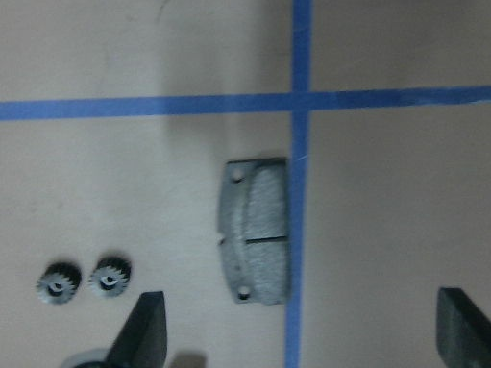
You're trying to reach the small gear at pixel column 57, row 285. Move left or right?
Left.
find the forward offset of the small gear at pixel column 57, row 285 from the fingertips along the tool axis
9.4 centimeters.
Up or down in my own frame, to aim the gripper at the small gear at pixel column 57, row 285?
Down.
